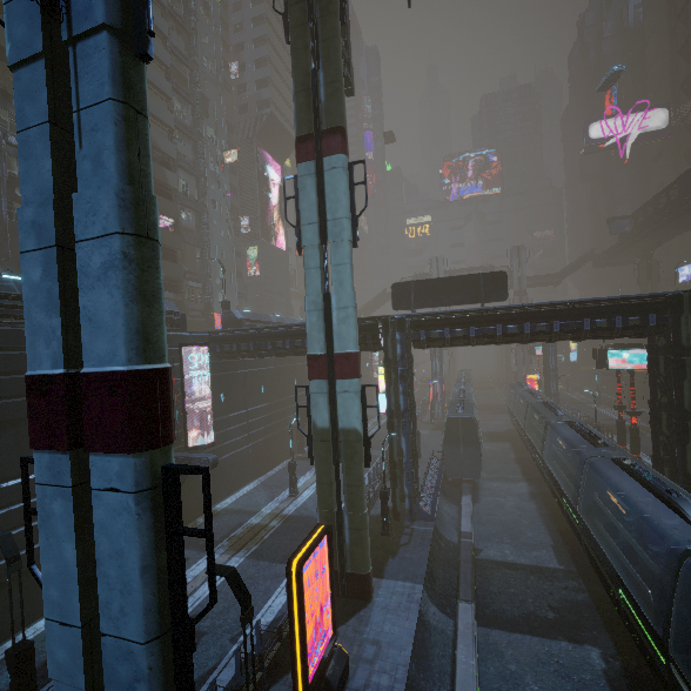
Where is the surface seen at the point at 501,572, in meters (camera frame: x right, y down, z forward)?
(7.64, 11.24, 18.45)

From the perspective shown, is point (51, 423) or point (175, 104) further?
point (175, 104)

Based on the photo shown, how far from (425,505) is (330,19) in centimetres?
2464

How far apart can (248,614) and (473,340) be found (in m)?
16.9

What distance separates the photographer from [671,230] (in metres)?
49.9

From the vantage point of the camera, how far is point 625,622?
13262mm

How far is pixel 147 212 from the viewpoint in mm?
5171

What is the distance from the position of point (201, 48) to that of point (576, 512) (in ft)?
201

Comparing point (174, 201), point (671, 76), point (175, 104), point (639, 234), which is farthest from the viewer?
point (671, 76)

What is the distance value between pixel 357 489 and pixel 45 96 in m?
14.4

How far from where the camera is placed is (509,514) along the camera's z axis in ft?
81.2

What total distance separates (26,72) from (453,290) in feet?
79.5

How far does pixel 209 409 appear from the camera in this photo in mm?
23581

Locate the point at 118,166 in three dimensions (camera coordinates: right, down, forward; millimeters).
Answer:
(-3006, -2354, 4943)

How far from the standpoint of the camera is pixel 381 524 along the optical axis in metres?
21.7

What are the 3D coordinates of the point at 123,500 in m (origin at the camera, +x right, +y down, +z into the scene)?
(-2.95, 2.06, 4.86)

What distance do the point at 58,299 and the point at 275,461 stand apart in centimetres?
3111

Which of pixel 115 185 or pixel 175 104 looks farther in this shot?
pixel 175 104

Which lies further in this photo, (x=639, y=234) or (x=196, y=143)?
(x=639, y=234)

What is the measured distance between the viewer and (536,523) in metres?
23.3

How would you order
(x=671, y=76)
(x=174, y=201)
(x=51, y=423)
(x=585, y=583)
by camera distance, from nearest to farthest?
(x=51, y=423) → (x=585, y=583) → (x=174, y=201) → (x=671, y=76)

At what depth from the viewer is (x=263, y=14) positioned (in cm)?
5525

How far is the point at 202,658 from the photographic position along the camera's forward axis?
12.5 m
